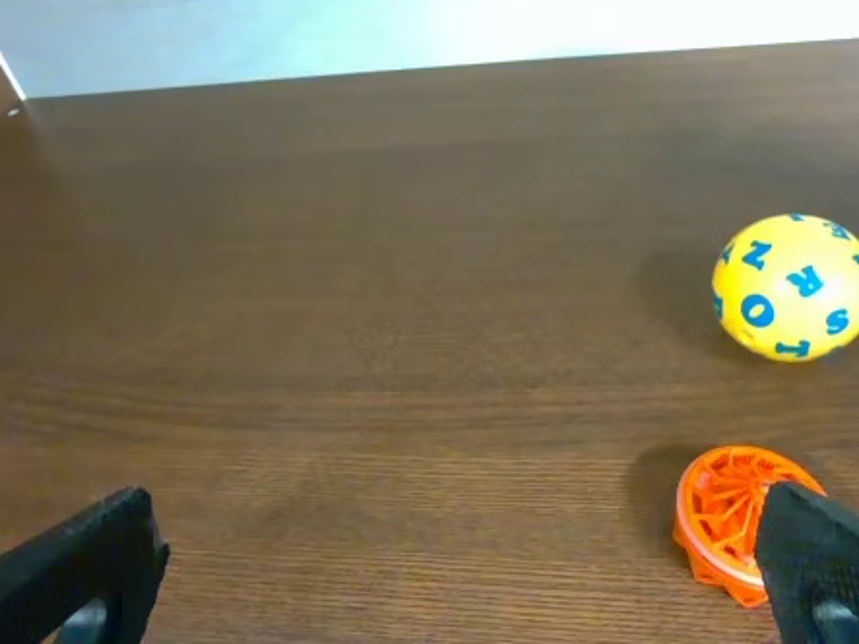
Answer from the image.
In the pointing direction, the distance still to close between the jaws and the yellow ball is 16.2 cm.
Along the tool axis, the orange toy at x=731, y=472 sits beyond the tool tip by 10.6 cm.
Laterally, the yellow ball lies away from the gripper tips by 13.3 cm right.
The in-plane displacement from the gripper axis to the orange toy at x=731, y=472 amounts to 9.6 cm right and 8.5 cm down.
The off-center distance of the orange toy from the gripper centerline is 9.6 cm right.
